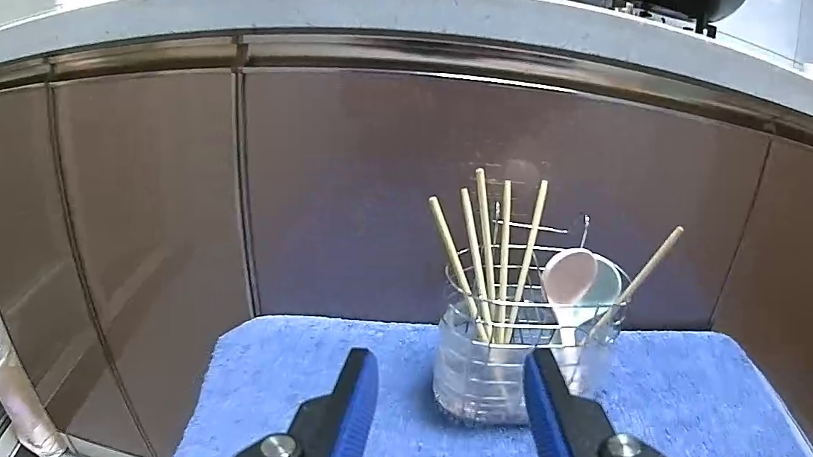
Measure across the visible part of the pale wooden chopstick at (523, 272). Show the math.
Real size ≈ 12.7 cm
Endpoints: (508, 337), (545, 180)
Size in the image = √((545 - 508)² + (337 - 180)²) = 161 px
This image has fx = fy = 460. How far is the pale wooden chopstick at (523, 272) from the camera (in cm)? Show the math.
Distance = focal length · real size / size in the image = 460 · 12.7 / 161 = 36.3 cm
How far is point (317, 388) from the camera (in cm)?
38.2
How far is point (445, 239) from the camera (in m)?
0.333
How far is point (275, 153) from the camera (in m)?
0.400
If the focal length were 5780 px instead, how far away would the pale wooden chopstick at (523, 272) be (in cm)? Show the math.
Distance = focal length · real size / size in the image = 5780 · 12.7 / 161 = 455.9 cm
